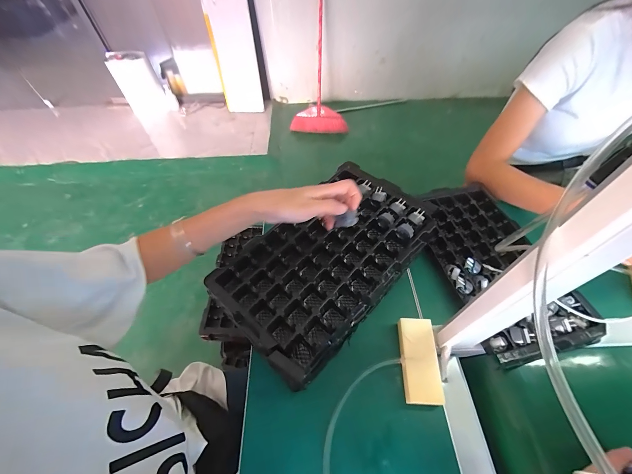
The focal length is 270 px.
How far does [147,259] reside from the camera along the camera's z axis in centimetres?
39.6

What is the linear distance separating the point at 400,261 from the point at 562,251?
0.824ft

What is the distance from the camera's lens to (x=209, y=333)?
27.64 inches

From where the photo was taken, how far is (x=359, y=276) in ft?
1.376

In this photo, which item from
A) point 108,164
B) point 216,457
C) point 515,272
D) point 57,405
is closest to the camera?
point 57,405

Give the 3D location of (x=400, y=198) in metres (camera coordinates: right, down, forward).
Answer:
(0.153, -0.069, 0.483)

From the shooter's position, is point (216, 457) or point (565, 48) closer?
point (216, 457)

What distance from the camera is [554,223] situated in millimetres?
214

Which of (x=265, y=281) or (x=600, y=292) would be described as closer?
(x=265, y=281)

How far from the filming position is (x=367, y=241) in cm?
46.2

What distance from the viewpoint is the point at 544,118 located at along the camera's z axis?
626 millimetres

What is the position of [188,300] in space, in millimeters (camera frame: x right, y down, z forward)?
(-646, 321, 1355)

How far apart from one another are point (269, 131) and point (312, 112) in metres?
0.373

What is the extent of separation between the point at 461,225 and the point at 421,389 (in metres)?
0.344

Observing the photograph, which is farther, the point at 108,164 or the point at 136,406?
the point at 108,164

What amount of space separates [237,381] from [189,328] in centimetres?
95.3

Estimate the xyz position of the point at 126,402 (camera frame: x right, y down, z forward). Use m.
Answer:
(-0.165, 0.144, 0.234)

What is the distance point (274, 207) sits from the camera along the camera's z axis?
12.97 inches

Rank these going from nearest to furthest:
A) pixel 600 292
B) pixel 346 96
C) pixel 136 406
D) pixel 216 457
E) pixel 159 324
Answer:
1. pixel 136 406
2. pixel 216 457
3. pixel 600 292
4. pixel 159 324
5. pixel 346 96

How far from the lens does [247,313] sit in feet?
1.223

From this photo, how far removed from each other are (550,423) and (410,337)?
257 mm

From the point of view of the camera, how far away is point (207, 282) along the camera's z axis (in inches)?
15.69

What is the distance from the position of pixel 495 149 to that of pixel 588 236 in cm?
55.2
